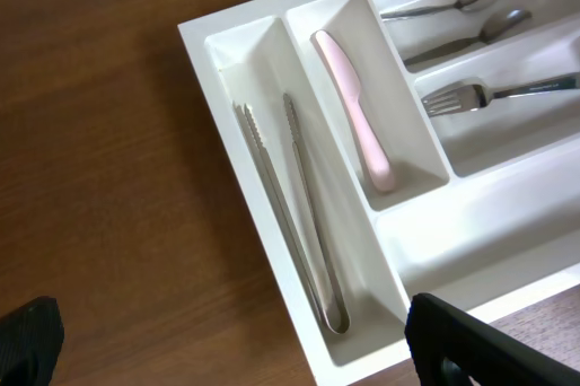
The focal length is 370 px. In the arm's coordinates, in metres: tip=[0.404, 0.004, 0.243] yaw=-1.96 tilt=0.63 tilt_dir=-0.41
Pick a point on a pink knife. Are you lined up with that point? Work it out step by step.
Pink knife: pixel (354, 106)
Going straight down, the gripper lands at: (231, 267)
Error right in the image ≈ 0.122 m
Error up in the image ≈ 0.159 m
Image right, in the arm's axes = (cos(yaw), sin(yaw)) = (cos(-1.96), sin(-1.96)) = (-0.379, -0.925)
Image up, in the arm's axes = (-sin(yaw), cos(yaw)) = (0.925, -0.379)
Move = error right · image right + error up · image up = 0.122 · (-0.379, -0.925) + 0.159 · (0.925, -0.379) = (0.101, -0.173) m
New position = tip + move = (0.404, 0.004) + (0.101, -0.173) = (0.505, -0.169) m
Distance to move = √(0.101² + (-0.173)²) = 0.200 m
Lined up (within 0.02 m)? 0.200 ≥ 0.02, so no
